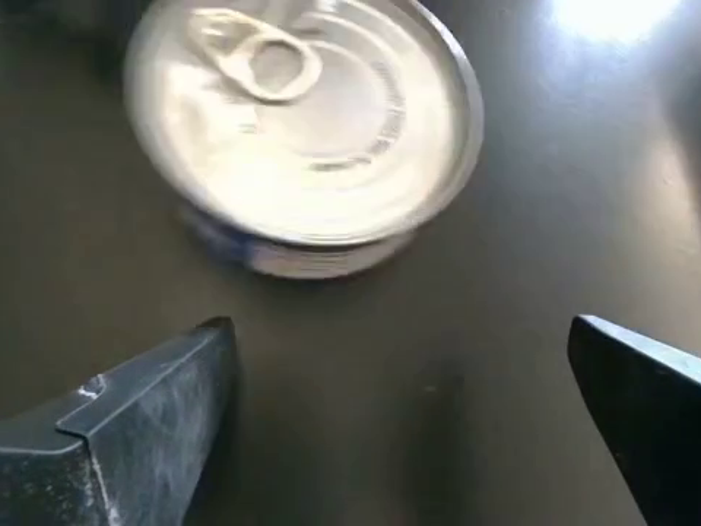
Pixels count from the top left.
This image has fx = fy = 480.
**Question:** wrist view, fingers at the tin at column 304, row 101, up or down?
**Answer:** up

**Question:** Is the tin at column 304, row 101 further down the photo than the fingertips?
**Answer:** No

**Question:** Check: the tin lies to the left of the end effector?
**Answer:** Yes

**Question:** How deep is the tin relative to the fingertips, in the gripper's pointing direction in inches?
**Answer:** 1

